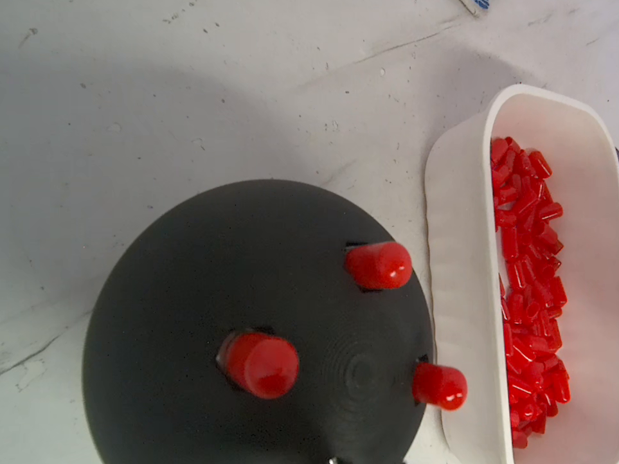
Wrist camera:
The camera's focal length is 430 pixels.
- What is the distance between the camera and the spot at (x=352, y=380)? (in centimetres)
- Around 11.5cm
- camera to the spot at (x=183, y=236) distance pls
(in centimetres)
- Around 13.0cm
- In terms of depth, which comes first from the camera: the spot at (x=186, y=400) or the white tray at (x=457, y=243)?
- The spot at (x=186, y=400)
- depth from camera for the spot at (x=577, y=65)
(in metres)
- Around 0.400m
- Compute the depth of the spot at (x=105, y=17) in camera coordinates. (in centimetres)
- Around 21.2cm
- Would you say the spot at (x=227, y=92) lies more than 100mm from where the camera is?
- Yes
